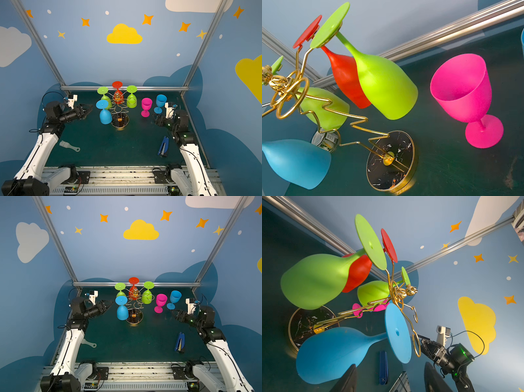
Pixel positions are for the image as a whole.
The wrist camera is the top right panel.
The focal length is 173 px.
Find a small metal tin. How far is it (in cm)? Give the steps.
Pixel: (327, 141)
Endpoints: (315, 133), (337, 145)
Span in pixels = √((337 − 315)² + (145 − 133)²) = 25 px
Real span ≈ 9.5 cm
Depth = focal length × real span ÷ span in pixels = 173 × 9.5 ÷ 25 = 65.7 cm
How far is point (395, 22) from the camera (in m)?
0.535
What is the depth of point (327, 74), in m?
0.855
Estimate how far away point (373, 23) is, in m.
0.559
